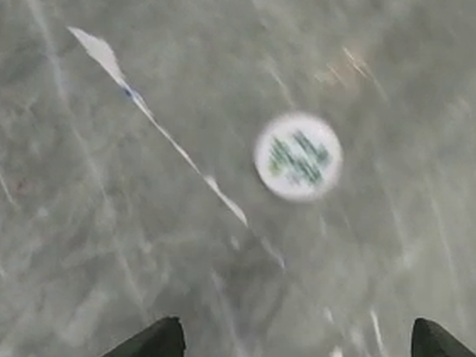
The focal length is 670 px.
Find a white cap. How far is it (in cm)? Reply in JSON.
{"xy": [296, 155], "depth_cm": 23.7}
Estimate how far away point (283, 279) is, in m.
0.25
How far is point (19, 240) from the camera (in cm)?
23.3
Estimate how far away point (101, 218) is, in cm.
23.4
